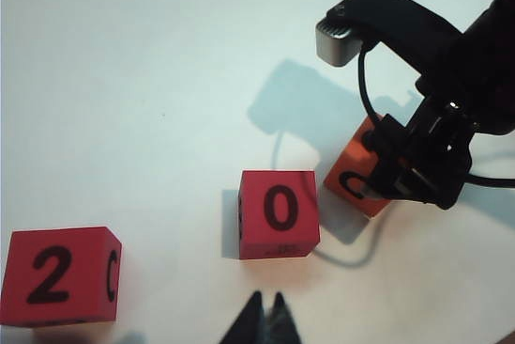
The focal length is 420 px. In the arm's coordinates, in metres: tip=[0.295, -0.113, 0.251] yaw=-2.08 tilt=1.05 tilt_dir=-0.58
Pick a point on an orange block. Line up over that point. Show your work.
Orange block: pixel (355, 158)
Where the gripper would land: below the image
Gap right in the image ≈ 0.064 m
Gap up in the image ≈ 0.127 m
Image right, in the arm's axes = (cos(yaw), sin(yaw)) = (cos(-2.08), sin(-2.08)) = (-0.487, -0.873)
Image up, in the arm's axes = (-sin(yaw), cos(yaw)) = (0.873, -0.487)
Move = gap right × image right + gap up × image up = 0.064 × (-0.487, -0.873) + 0.127 × (0.873, -0.487) = (0.080, -0.118) m
Target = tip + move = (0.295, -0.113) + (0.080, -0.118) = (0.375, -0.231) m
Length of the move = √(0.080² + (-0.118)²) = 0.143 m
Lined up already (within 0.02 m)? 0.143 ≥ 0.02, so no
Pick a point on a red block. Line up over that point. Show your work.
Red block: pixel (61, 273)
Where the gripper would land: below the image
Gap right in the image ≈ -0.108 m
Gap up in the image ≈ 0.040 m
Image right, in the arm's axes = (cos(yaw), sin(yaw)) = (cos(-2.08), sin(-2.08)) = (-0.487, -0.873)
Image up, in the arm's axes = (-sin(yaw), cos(yaw)) = (0.873, -0.487)
Move = gap right × image right + gap up × image up = -0.108 × (-0.487, -0.873) + 0.040 × (0.873, -0.487) = (0.088, 0.075) m
Target = tip + move = (0.295, -0.113) + (0.088, 0.075) = (0.383, -0.038) m
Length of the move = √(0.088² + 0.075²) = 0.116 m
Lined up already (within 0.02 m)? 0.116 ≥ 0.02, so no
